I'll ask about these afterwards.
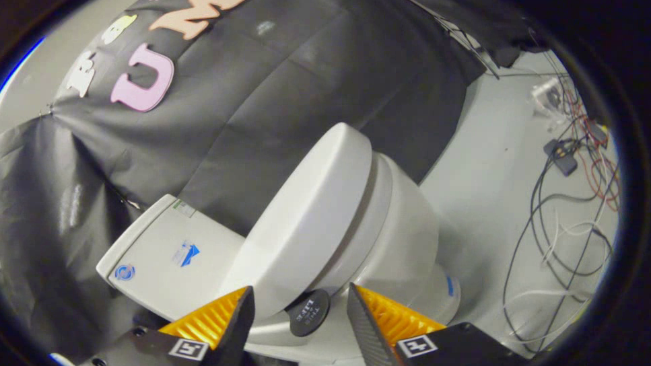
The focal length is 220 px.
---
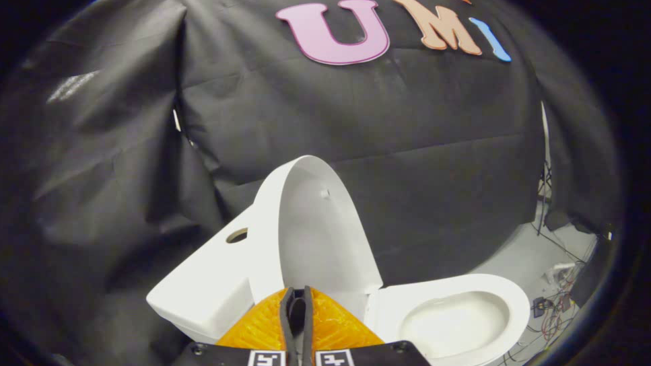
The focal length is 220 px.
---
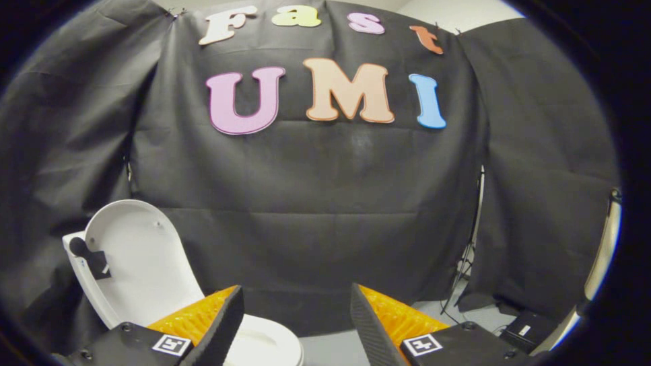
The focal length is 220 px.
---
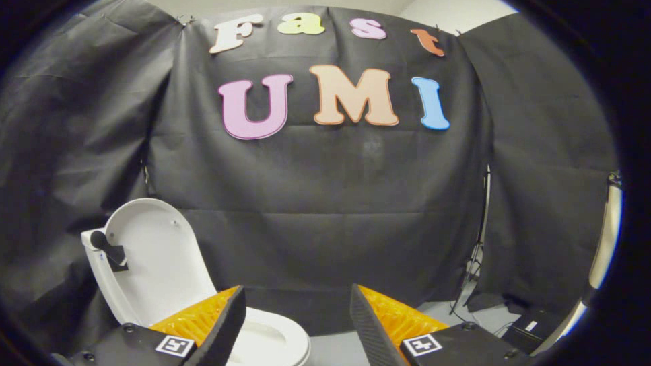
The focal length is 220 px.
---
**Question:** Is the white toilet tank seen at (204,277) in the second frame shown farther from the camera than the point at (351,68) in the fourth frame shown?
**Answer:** No.

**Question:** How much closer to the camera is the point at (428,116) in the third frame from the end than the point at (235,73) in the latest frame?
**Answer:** 20.3 centimetres.

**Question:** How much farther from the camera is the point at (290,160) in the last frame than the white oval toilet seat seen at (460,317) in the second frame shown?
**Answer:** 48.0 centimetres.

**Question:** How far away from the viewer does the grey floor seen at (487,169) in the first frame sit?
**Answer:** Approximately 48.4 centimetres.

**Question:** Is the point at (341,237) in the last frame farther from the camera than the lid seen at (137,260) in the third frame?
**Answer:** Yes.

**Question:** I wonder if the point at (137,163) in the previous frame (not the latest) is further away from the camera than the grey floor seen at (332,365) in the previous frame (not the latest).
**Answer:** Yes.

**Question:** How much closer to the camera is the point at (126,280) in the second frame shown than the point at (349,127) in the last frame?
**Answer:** 59.7 centimetres.

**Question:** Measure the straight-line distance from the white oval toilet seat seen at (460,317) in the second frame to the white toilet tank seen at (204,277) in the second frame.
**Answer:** Approximately 50.5 centimetres.

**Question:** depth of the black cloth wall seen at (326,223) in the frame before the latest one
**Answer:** Approximately 77.8 centimetres.

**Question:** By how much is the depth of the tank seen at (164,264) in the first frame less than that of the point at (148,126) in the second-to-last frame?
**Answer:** 33.9 centimetres.

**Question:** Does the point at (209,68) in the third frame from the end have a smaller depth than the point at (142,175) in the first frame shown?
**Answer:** Yes.

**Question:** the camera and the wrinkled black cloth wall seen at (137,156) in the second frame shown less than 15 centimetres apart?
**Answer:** No.

